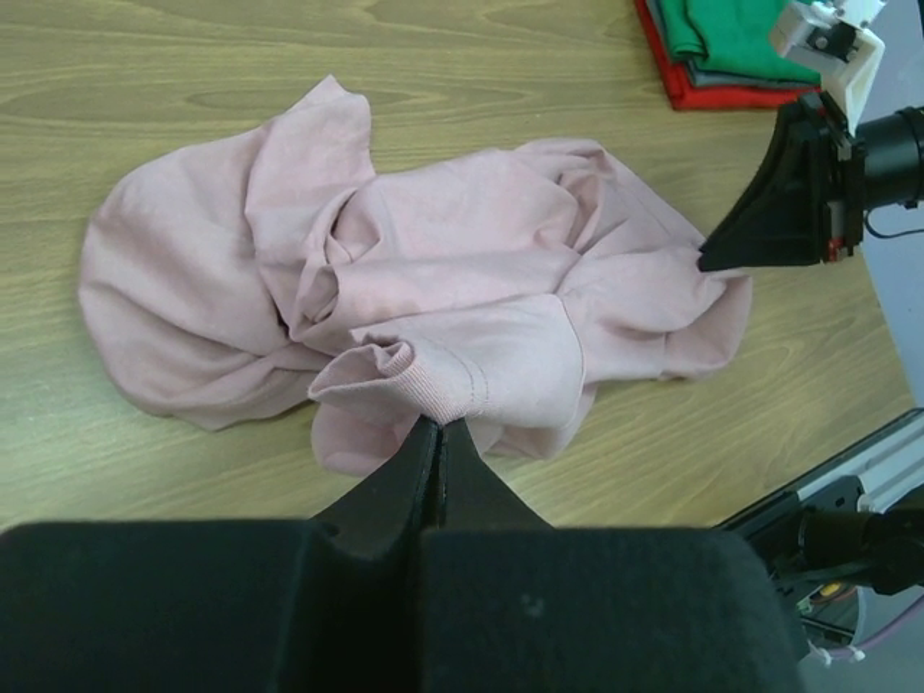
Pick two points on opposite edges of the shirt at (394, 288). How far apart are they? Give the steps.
Physical size ≈ 45.3 cm
Edges: (94, 214), (720, 369)
Size in the image = sqrt((720 - 94)^2 + (369 - 214)^2) = 645 px
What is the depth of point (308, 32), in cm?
39.4
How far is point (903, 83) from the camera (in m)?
0.63
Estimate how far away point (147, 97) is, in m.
0.34
